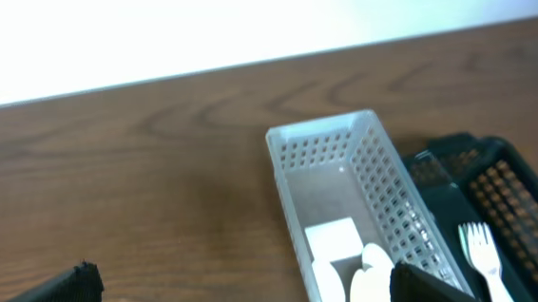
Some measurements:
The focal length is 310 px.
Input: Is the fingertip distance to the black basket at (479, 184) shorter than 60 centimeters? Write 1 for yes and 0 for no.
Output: 1
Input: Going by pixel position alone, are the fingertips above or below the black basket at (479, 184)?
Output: below
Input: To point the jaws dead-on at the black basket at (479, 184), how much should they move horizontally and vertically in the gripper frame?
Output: right: 27.9 centimeters, down: 10.0 centimeters
